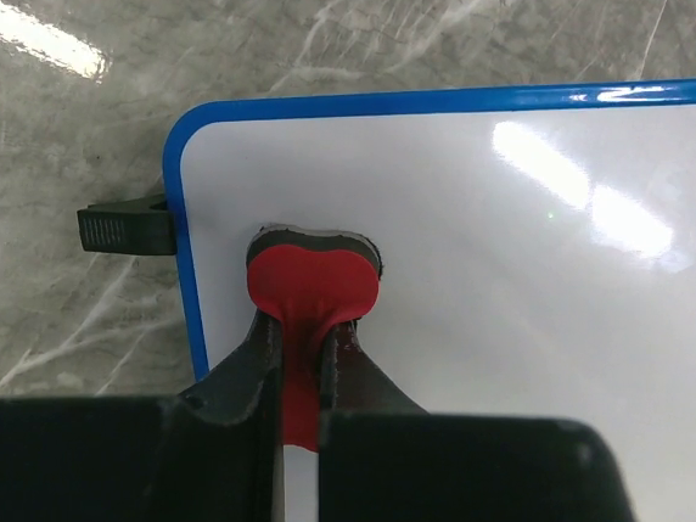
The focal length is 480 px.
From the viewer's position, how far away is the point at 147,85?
0.159 m

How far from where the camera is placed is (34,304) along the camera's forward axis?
0.523 ft

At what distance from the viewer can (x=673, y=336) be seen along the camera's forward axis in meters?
0.146

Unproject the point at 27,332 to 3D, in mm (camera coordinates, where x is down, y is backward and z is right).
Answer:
(25, -161, -112)

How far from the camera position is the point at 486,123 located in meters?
0.129

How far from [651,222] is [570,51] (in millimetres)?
151

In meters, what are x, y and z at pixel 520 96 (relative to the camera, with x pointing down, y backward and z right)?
(-0.043, -0.126, 0.045)

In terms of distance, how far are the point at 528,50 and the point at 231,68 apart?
14.9cm

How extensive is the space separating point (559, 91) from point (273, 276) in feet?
0.290

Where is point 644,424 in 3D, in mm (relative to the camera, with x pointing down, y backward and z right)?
(53, -155, 96)

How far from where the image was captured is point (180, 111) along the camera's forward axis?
0.166 meters

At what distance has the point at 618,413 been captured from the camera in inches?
6.12

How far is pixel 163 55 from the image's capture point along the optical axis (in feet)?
0.520

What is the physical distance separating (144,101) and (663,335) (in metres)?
0.183

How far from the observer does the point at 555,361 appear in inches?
5.98

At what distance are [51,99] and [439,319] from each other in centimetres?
14.1

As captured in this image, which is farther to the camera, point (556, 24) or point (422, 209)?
point (556, 24)

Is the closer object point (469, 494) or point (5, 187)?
point (469, 494)

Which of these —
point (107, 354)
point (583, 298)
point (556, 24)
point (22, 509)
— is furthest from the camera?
point (556, 24)

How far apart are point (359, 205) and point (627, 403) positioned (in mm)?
107

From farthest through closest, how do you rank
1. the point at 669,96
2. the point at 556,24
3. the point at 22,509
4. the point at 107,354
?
the point at 556,24 > the point at 107,354 > the point at 669,96 > the point at 22,509

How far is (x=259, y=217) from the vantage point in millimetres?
138

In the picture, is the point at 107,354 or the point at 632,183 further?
the point at 107,354
